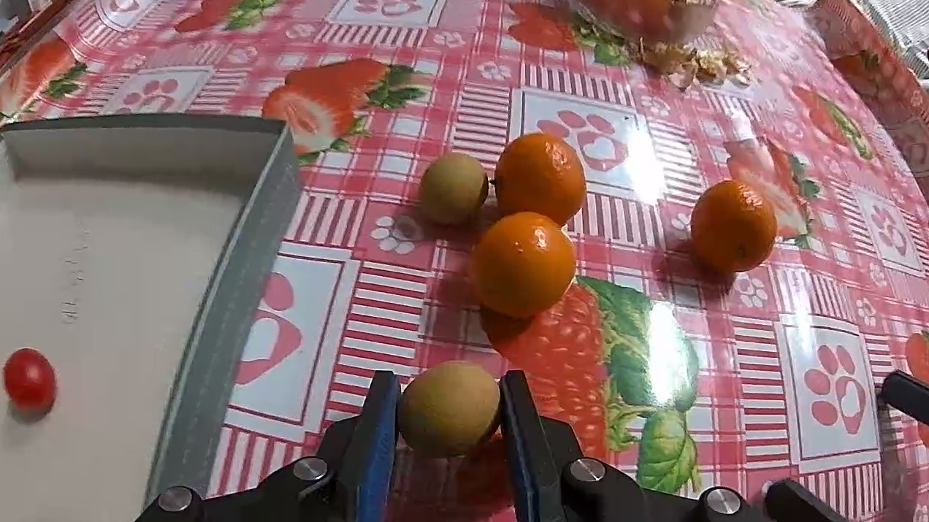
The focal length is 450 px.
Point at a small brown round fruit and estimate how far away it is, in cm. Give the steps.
Location: (447, 413)
Edge pixels: (448, 361), (448, 456)
Span in pixels = 456 - 361 = 95 px
True span ~ 2.5 cm
Distance = focal length * true span / span in pixels = 450 * 2.5 / 95 = 11.8 cm
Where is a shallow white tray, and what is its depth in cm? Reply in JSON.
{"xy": [118, 245], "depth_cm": 15.6}
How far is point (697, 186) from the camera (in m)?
0.201
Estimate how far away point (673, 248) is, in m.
0.179
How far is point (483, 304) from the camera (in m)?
0.159
